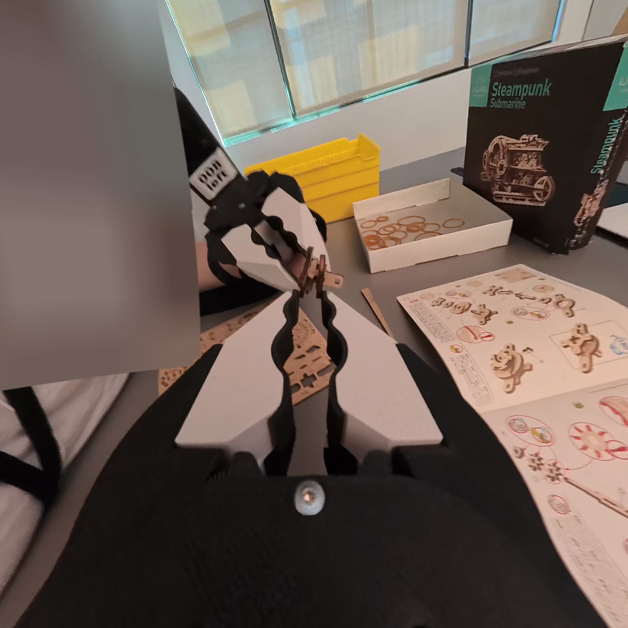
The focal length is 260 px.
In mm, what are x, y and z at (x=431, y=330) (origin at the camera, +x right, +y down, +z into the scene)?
(107, 15, 238)

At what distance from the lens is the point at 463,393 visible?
0.631ft

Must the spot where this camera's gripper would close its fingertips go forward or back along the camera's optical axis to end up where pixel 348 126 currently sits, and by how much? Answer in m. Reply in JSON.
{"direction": "forward", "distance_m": 2.250}

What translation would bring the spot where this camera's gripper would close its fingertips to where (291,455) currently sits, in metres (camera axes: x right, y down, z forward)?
(-0.015, 0.121, 0.047)

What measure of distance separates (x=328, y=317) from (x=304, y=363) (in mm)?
145

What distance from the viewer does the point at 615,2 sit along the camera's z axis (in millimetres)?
1929

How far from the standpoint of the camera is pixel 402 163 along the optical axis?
255.6 cm

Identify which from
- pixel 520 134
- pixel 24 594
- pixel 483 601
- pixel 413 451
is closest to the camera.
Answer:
pixel 483 601

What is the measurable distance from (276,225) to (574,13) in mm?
3648

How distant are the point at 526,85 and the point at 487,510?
1.262 feet

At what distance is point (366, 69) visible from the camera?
2.233 m

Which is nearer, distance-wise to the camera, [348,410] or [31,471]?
[348,410]

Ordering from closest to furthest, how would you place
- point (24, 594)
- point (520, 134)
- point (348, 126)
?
point (24, 594) < point (520, 134) < point (348, 126)

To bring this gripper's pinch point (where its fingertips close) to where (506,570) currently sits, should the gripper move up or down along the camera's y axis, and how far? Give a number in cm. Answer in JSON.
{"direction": "down", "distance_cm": 5.4}

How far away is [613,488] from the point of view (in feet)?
0.466

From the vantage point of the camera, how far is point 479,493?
54 millimetres

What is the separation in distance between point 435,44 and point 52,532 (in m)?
3.327

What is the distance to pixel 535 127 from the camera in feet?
0.875

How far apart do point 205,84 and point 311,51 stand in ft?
3.024

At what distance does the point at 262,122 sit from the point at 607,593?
3010mm

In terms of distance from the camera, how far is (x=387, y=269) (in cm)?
34.6

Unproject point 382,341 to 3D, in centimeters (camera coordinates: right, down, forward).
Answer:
(2.5, 1.0, 9.5)

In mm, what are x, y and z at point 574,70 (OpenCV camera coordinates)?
(216, -202, 219)

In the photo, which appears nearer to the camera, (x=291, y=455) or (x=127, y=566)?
(x=127, y=566)

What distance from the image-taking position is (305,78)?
223.9 centimetres

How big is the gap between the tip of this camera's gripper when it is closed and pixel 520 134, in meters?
0.319
